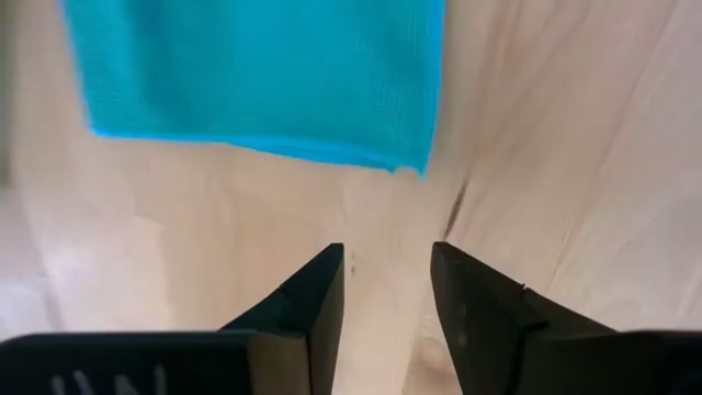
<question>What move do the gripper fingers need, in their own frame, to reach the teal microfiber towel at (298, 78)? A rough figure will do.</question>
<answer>Travel 3 cm left, 5 cm up and 4 cm forward.</answer>
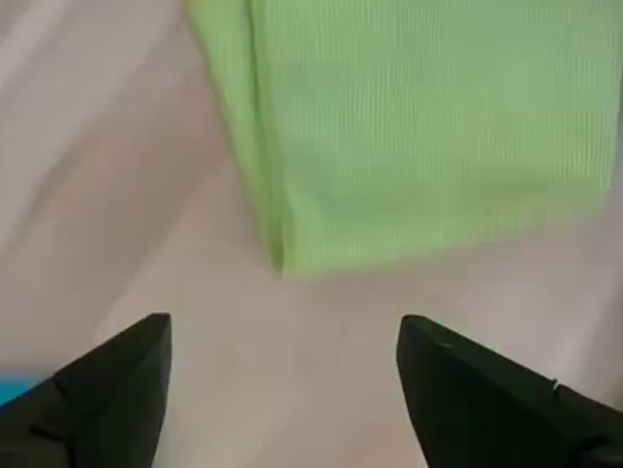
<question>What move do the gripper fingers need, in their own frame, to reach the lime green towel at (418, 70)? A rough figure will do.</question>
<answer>Travel 7 cm right, 5 cm up and 14 cm forward.</answer>
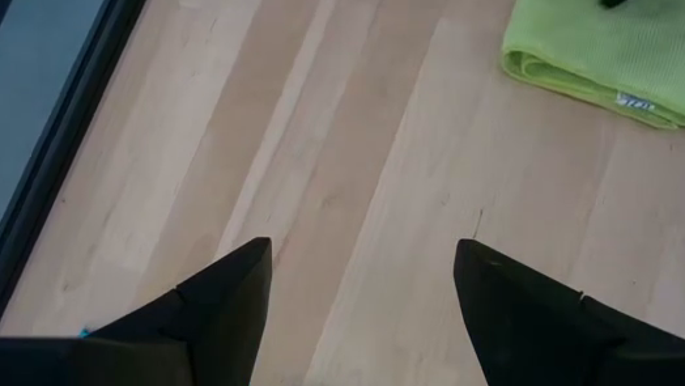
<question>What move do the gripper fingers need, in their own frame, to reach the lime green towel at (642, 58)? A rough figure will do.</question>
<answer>Travel 21 cm right, 4 cm up and 20 cm forward.</answer>
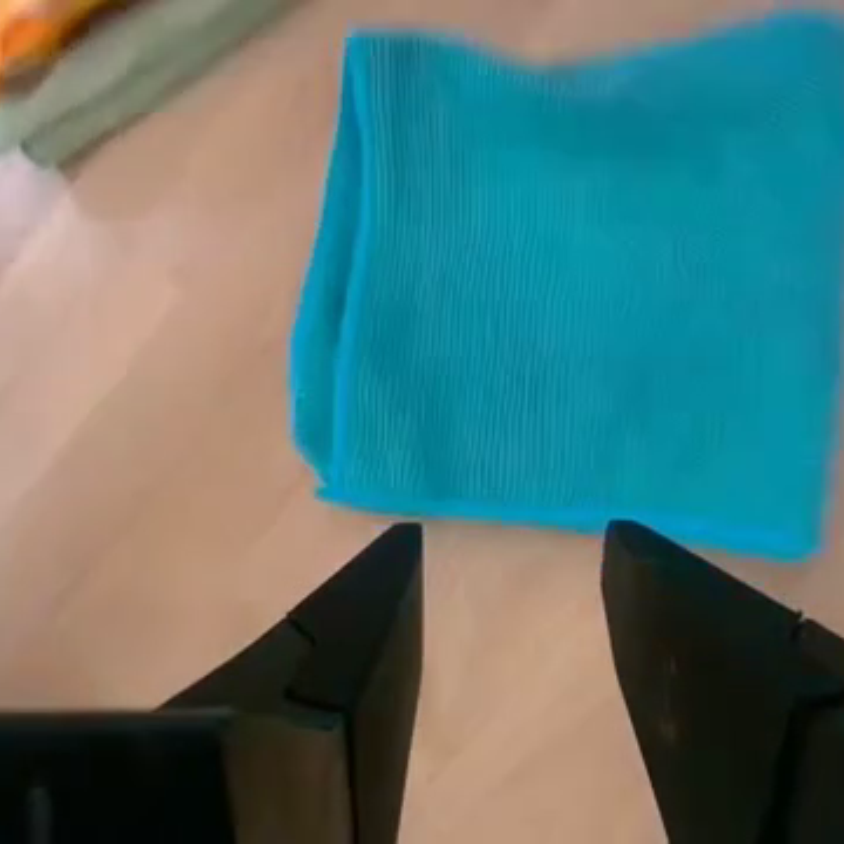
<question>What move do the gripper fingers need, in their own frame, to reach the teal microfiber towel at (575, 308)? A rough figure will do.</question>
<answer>Travel 3 cm right, 1 cm up and 12 cm forward.</answer>
